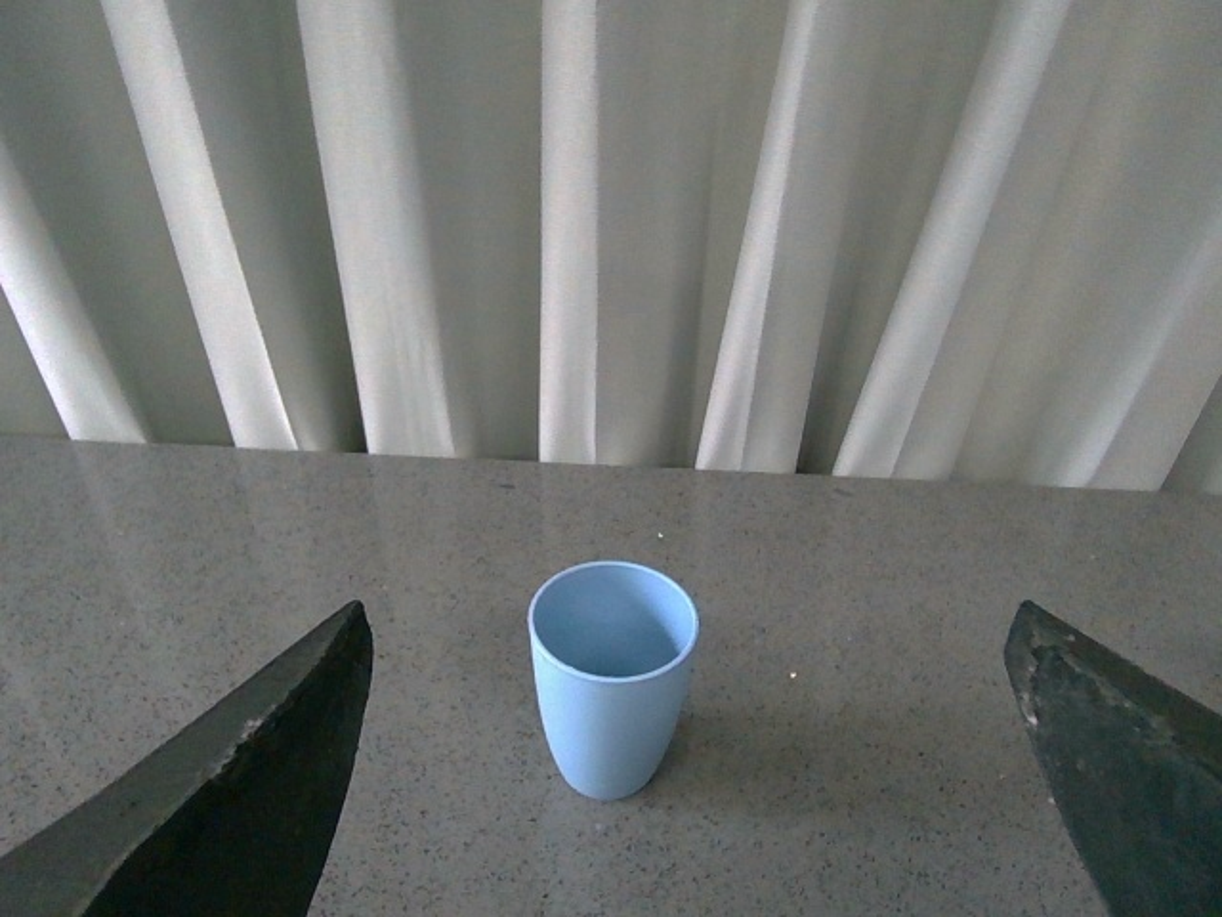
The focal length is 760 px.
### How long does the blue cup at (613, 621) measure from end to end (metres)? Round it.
0.12 metres.

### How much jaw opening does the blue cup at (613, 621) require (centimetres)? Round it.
7 centimetres.

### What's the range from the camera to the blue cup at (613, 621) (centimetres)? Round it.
39 centimetres.

